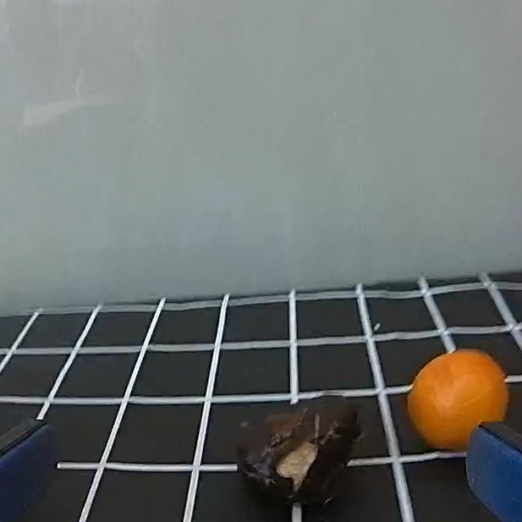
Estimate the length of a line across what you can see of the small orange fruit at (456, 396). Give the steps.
Physical span ~ 3.8 cm
Edge pixels: (416, 429), (497, 365)
Span in the image = sqrt((497 - 416)**2 + (429 - 365)**2) = 103 px
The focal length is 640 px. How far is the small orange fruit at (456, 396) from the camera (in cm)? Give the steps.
Distance from the camera = focal length * physical span / span in the image = 640 * 3.8 / 103 = 23.6 cm
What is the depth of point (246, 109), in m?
0.37
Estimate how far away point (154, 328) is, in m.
0.35
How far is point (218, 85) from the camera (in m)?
0.37
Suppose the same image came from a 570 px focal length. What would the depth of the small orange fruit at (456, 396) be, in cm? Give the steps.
Distance from the camera = focal length * physical span / span in the image = 570 * 3.8 / 103 = 21.0 cm
